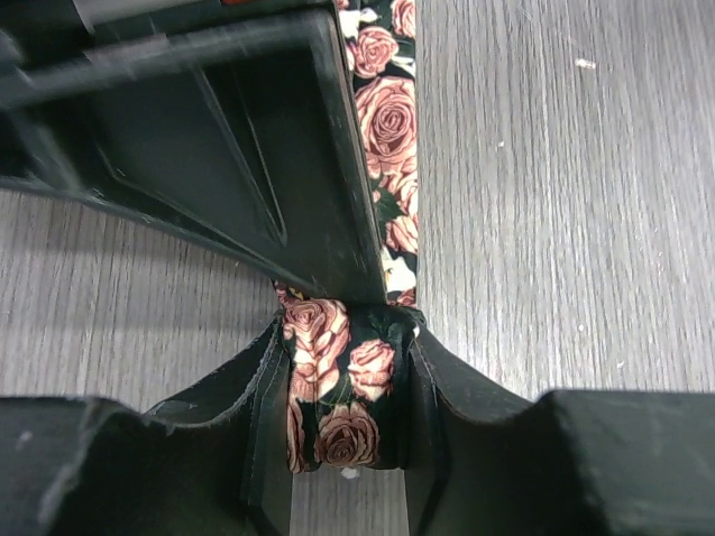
which is deeper the table at pixel <538, 201> or the small coil at pixel <345, 386>
=> The table
What's the distance to the point at <686, 213> from the camera position? Measure in centimeters.
=> 16.9 cm
Depth to the point at <506, 278>, please. Measure in centimeters.
=> 16.1 cm
Depth to the point at <615, 131>, please. Measure in centimeters.
=> 17.5 cm
Is the point at <3, 227> further back in the scene than the point at <37, 99>? (Y/N)
=> Y
Say the depth of the point at <550, 243>. Measure in centimeters.
=> 16.4 cm
